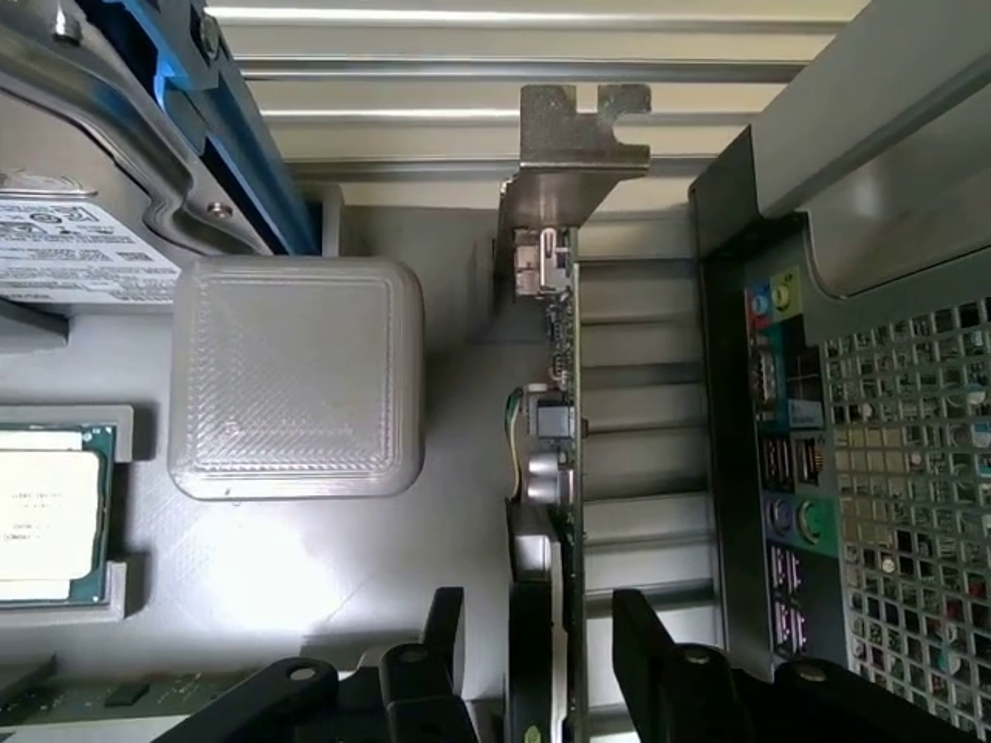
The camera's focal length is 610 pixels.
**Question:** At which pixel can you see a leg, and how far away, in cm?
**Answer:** No leg visible

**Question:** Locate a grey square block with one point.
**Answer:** <296, 381>

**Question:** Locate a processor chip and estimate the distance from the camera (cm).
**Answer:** <47, 511>, 17.9 centimeters

